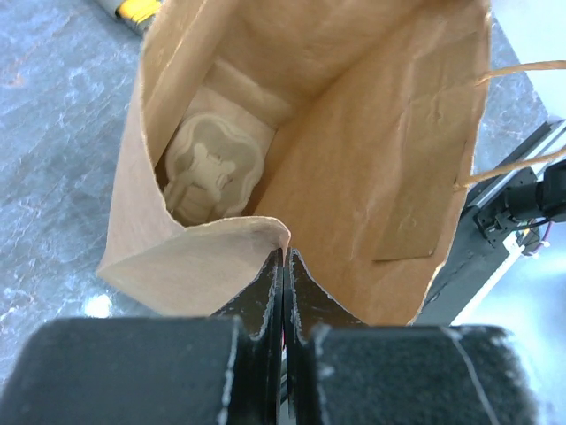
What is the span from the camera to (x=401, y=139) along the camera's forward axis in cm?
19.6

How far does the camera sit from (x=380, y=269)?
0.565 feet

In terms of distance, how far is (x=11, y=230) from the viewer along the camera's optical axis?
35.0 centimetres

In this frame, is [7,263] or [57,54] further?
[57,54]

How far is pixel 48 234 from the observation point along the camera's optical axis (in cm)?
36.2

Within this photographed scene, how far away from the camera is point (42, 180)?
36.8 cm

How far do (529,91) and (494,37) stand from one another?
0.137 meters

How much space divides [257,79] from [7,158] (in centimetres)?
27.8

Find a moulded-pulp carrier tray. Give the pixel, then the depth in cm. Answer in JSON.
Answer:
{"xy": [212, 173], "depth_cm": 38.9}

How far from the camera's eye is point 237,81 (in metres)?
0.398

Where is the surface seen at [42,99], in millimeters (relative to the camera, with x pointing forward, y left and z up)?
(380, 272, 126)

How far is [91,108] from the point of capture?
1.303 ft

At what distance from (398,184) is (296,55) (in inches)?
8.04

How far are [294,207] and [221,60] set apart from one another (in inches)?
8.17

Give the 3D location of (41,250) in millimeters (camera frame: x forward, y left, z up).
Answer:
(357, 258, -38)

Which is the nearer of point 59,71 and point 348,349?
point 348,349

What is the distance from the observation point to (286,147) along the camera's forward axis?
1.222 feet

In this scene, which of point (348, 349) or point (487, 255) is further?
point (487, 255)
